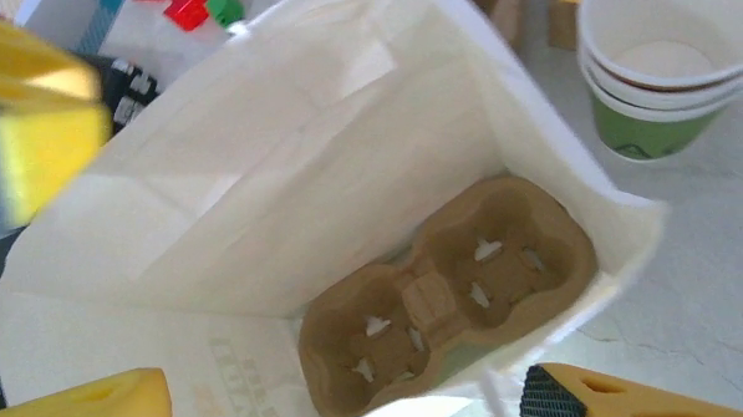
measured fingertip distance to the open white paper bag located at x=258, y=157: 13.9 cm
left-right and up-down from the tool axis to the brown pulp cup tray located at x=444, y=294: 6.9 cm to the right; 12.5 cm down
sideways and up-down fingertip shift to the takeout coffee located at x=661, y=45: 19.2 cm to the right; 3.1 cm up
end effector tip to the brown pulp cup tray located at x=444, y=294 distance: 24.8 cm
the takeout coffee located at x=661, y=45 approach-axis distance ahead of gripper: 24.0 cm
